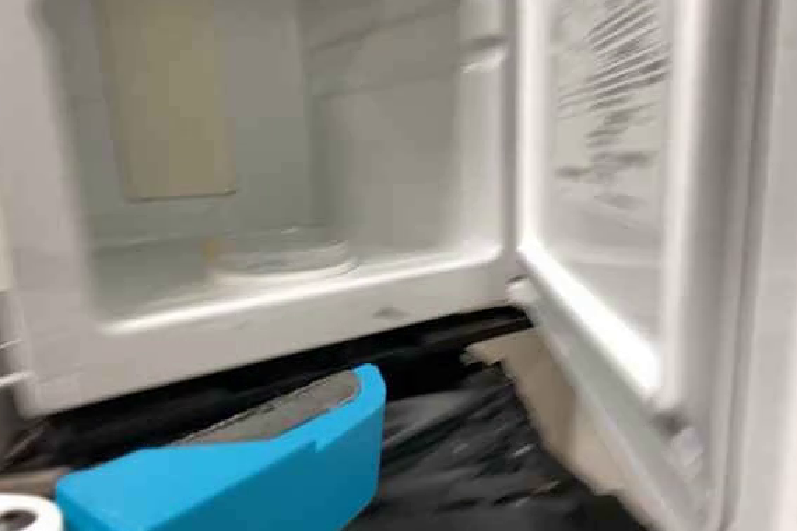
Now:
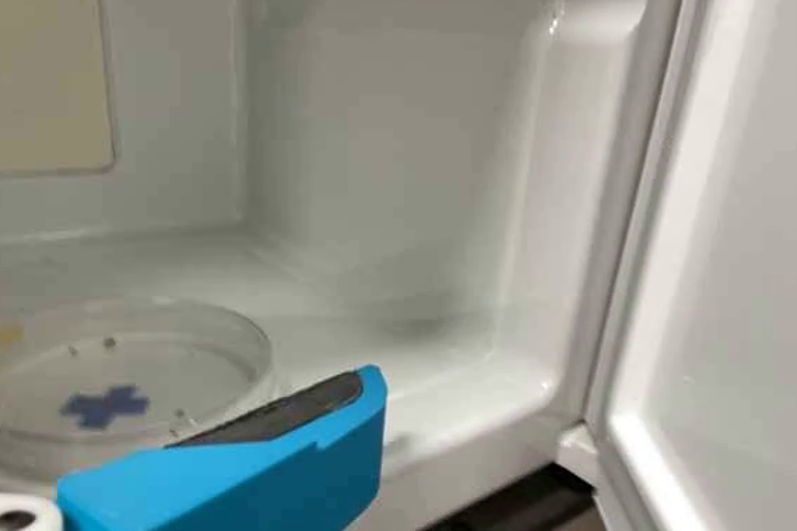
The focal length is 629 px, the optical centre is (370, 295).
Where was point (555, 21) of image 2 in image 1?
[470, 65]
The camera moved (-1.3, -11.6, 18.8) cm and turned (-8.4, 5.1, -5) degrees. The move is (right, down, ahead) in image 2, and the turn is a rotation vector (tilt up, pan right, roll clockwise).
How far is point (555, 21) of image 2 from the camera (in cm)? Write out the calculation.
Same point in image 1: (470, 65)
Lens distortion: small
With the camera's turn undone = (470, 65) rotated by (8.4, -5.1, 5) degrees = (443, -35)
Shift in x = 443 - 555 = -112 px
Pixels from centre = 443 - 370 = 73 px
Depth = (focal length * move right - pixels from centre * move ahead) / shift = (629 * (-1.3) - 73 * 18.8) / (-112) = (-817.7 - 1372.4) / (-112) = -2190.1 / (-112) = 19.6 cm
